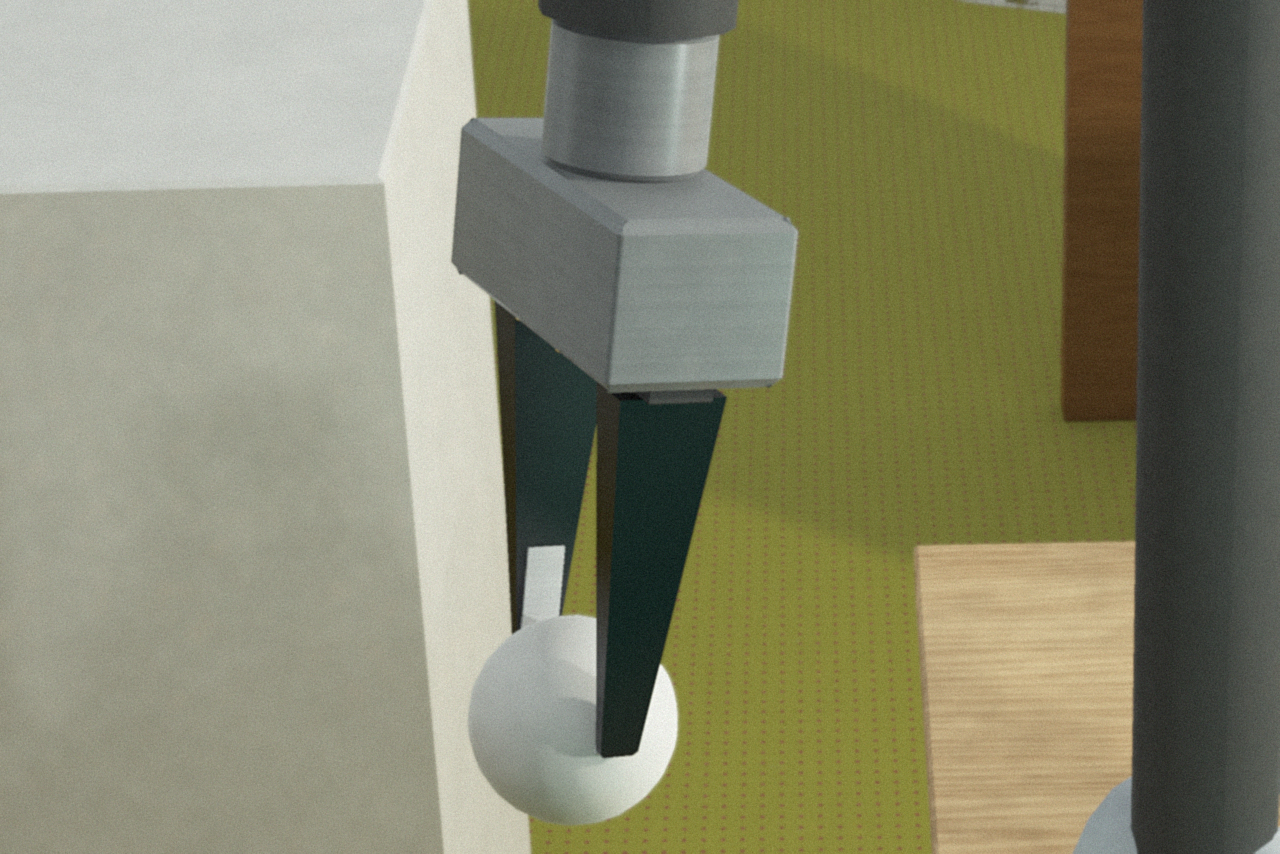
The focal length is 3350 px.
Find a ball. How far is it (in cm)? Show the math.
Pixel: (557, 727)
Edge pixels: (485, 663), (654, 783)
Span in pixels = sqrt((654 - 485)^2 + (783 - 663)^2) = 207 px
True span: about 6.5 cm
Depth = focal length * true span / span in pixels = 3350 * 6.5 / 207 = 105.2 cm
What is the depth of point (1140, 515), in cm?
129.3
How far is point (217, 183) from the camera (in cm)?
200.9
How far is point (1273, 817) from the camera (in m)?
1.35
